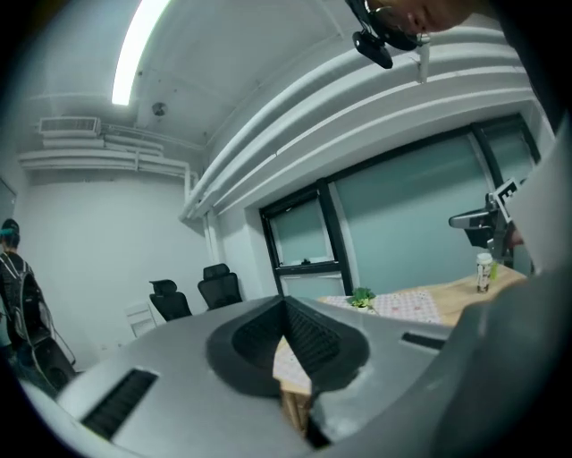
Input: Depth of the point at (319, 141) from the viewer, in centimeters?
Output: Around 102.1 cm.
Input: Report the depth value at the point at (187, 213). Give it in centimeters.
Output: Around 167.6 cm.
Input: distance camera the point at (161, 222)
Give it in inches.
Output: Around 62.5 in.
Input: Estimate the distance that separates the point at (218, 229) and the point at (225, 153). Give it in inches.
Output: Around 54.6 in.
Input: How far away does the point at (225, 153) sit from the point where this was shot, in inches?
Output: Around 35.7 in.
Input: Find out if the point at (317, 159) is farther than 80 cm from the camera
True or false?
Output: True.
